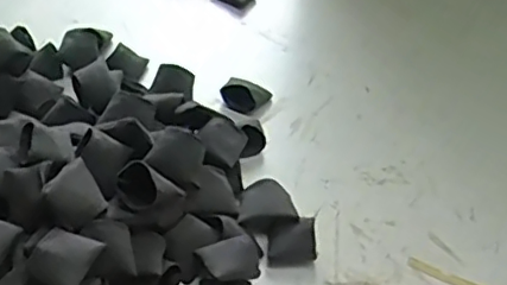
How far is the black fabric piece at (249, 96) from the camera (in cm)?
59.9
